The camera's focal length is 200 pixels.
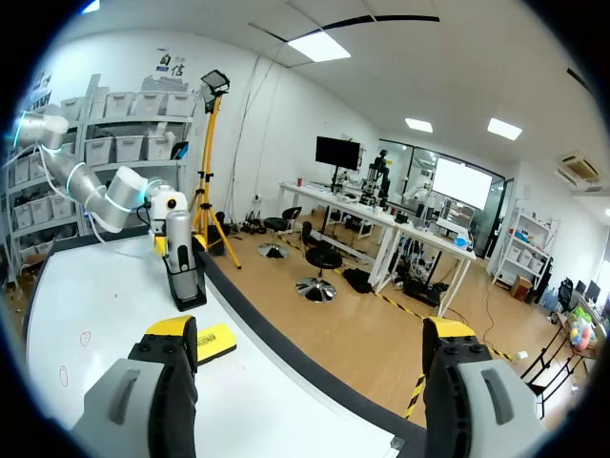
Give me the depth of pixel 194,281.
about 34 centimeters
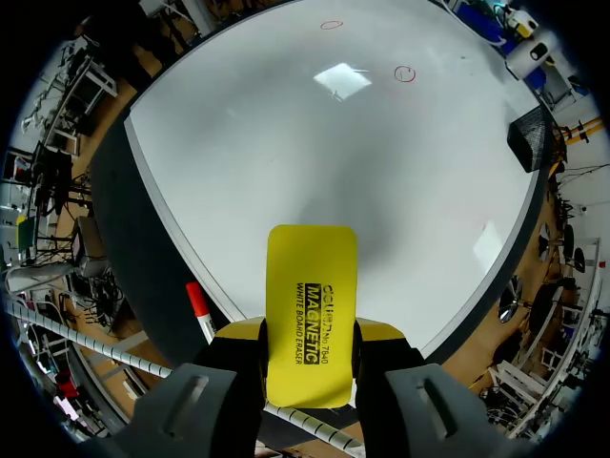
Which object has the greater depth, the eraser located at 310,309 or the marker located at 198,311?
the marker
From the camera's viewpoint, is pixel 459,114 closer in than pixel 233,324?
no
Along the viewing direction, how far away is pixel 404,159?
about 18 centimeters
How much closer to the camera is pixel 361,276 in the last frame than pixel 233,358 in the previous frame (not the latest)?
9 centimeters
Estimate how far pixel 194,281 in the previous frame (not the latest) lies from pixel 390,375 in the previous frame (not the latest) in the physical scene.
about 130 centimeters
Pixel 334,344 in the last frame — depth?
about 9 centimeters
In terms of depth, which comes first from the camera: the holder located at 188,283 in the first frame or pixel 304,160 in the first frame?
the holder located at 188,283 in the first frame
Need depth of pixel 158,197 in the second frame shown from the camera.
about 19 centimeters
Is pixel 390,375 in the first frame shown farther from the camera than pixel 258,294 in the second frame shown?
yes
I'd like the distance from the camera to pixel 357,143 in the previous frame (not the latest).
about 214 centimeters
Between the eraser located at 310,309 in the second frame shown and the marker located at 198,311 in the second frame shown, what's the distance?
about 15 centimeters
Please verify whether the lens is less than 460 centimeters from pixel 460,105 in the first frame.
yes
